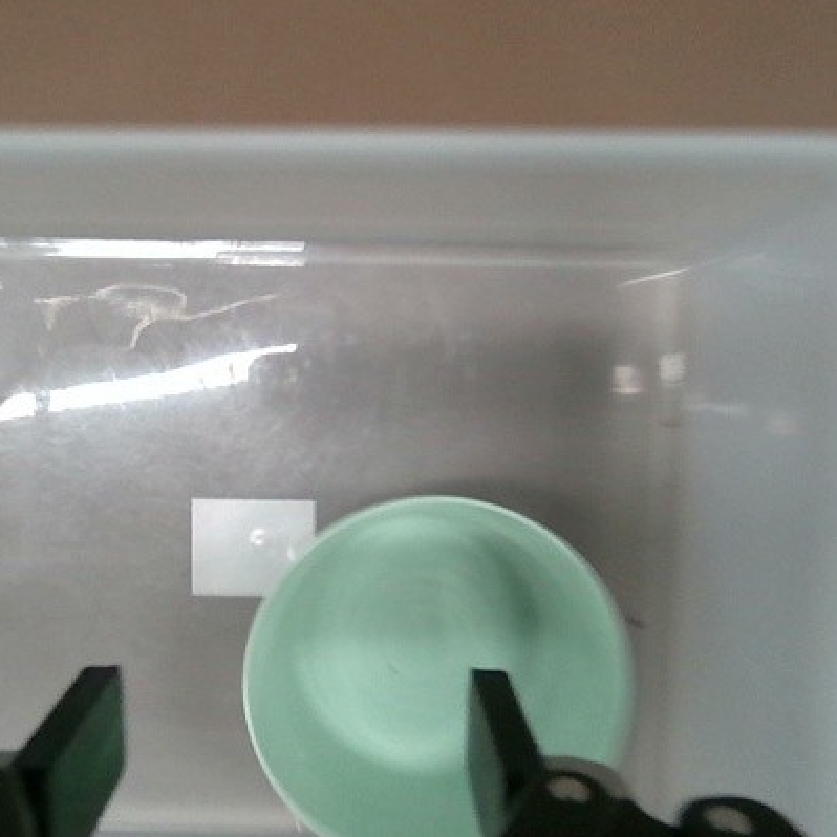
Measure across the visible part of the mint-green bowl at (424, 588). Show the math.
Physical size ≈ 12.2 cm
Edge pixels: (271, 777), (587, 568)
Apparent size = √((587 − 271)² + (777 − 568)²) = 379 px
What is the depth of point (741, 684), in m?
0.258
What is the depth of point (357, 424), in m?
0.295
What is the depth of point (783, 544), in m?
0.235
